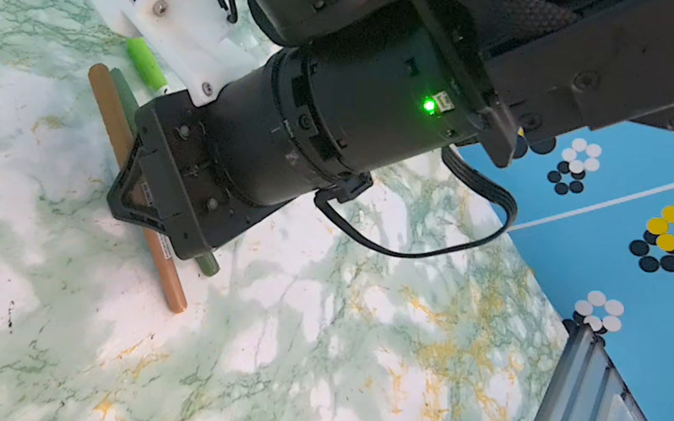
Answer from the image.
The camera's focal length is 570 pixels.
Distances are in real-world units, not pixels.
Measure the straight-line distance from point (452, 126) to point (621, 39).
5.2 centimeters
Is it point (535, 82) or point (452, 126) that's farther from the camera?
point (452, 126)
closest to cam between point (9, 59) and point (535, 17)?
point (535, 17)
